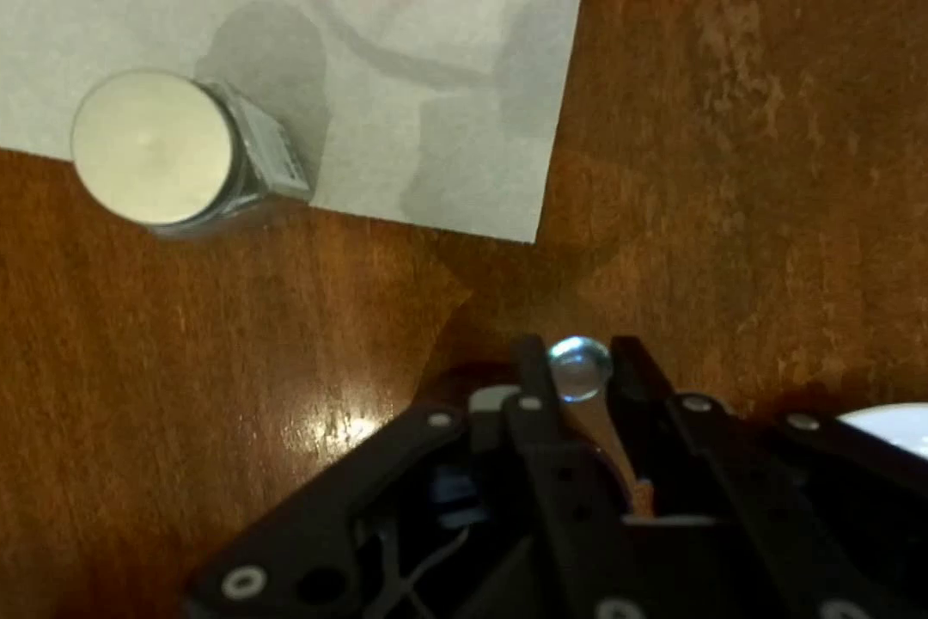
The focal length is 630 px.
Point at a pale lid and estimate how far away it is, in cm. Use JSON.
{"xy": [153, 145], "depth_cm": 17.3}
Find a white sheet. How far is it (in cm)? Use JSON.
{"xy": [455, 163], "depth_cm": 28.4}
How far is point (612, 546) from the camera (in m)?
0.080
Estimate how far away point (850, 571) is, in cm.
7.5
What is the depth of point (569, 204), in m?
0.291
